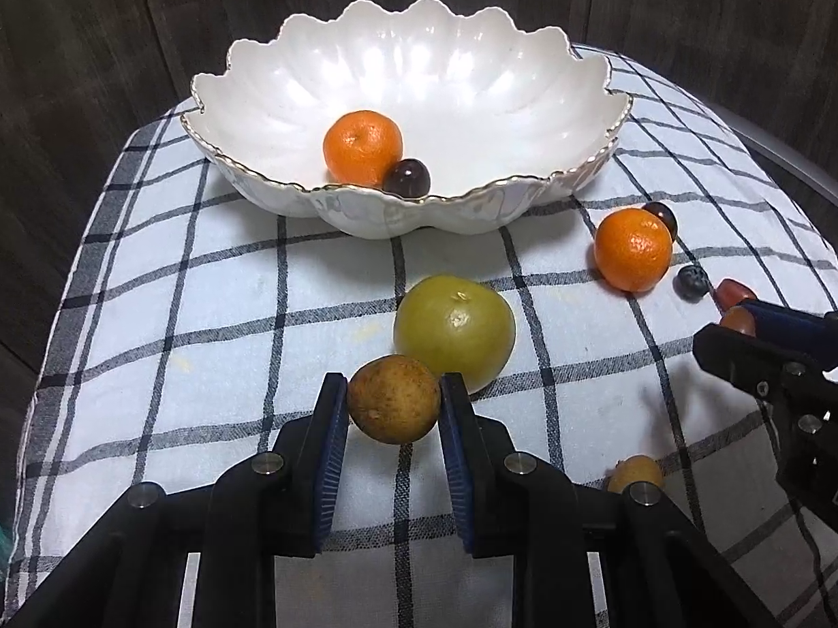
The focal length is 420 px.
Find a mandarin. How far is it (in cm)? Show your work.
Position in the image: (361, 146)
Edges: (324, 142), (402, 153)
Size in the image = sqrt((402 - 324)^2 + (153 - 142)^2) = 79 px
Actual size: about 4.5 cm
Depth = focal length * actual size / size in the image = 420 * 4.5 / 79 = 23.9 cm
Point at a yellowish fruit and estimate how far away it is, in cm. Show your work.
Position in the image: (391, 391)
Edges: (348, 399), (439, 399)
Size in the image = 439 - 348 = 91 px
Actual size: about 2.4 cm
Depth = focal length * actual size / size in the image = 420 * 2.4 / 91 = 11.1 cm
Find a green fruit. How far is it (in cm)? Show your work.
Position in the image: (452, 324)
Edges: (402, 300), (509, 355)
Size in the image = sqrt((509 - 402)^2 + (355 - 300)^2) = 120 px
Actual size: about 4.5 cm
Depth = focal length * actual size / size in the image = 420 * 4.5 / 120 = 15.8 cm
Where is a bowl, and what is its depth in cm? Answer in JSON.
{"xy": [512, 121], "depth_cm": 29.0}
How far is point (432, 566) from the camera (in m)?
0.125
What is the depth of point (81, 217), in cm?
42.2
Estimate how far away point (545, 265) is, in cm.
21.2
